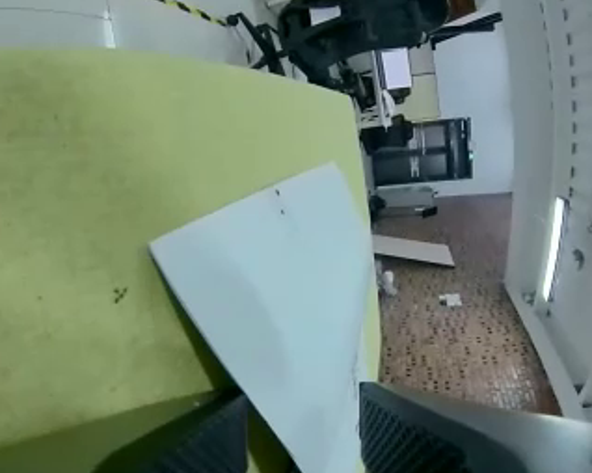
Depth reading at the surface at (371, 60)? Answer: Roughly 1.92 m from the viewpoint.
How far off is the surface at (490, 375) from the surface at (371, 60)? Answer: 3.29 m or so.
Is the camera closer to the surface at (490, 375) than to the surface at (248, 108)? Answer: No
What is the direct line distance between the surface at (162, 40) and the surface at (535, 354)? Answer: Roughly 4.29 m.
